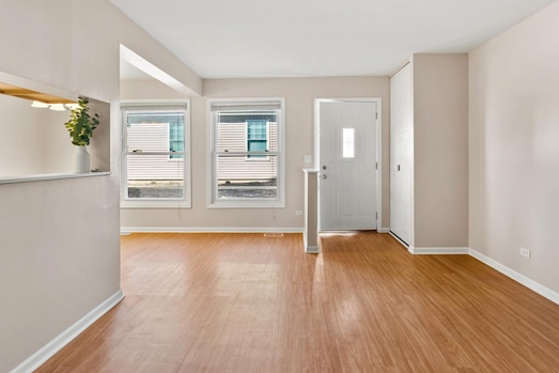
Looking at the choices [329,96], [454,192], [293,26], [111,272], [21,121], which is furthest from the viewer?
[329,96]

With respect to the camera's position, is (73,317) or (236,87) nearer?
(73,317)

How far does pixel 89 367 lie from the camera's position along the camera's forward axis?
221cm

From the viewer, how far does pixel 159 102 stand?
251 inches

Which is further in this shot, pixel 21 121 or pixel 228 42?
pixel 228 42

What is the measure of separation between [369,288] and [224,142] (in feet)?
12.4

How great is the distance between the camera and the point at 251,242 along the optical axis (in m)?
5.64

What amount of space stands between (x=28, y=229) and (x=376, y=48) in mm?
4100

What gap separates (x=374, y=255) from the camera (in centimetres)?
486

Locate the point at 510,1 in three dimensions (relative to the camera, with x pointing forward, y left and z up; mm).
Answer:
(3298, -1965, 1575)

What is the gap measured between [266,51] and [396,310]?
3.33 meters

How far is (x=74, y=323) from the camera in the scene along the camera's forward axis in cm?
261

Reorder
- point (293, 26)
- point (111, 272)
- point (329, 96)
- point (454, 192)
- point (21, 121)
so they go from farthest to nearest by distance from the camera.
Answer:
point (329, 96)
point (454, 192)
point (293, 26)
point (111, 272)
point (21, 121)

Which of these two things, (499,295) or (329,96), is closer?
(499,295)

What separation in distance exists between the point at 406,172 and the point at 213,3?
3.42 m

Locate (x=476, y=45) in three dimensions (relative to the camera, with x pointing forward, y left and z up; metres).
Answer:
(4.56, -2.32, 1.66)

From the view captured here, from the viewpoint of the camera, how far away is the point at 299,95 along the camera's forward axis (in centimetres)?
632

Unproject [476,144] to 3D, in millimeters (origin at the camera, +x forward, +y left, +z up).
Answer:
(4769, -2423, 514)

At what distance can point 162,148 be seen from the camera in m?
6.51

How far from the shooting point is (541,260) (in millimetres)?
3507

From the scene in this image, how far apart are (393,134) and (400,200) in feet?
3.58

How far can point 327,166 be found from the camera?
254 inches

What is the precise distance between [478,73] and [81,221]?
4.56 metres
